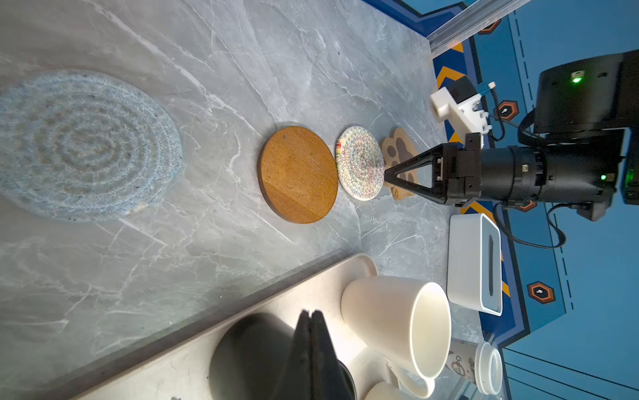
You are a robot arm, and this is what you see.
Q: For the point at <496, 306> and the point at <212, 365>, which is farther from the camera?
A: the point at <496, 306>
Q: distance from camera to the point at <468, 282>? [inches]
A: Looks like 17.2 inches.
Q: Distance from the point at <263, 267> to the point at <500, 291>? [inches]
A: I get 21.2 inches.
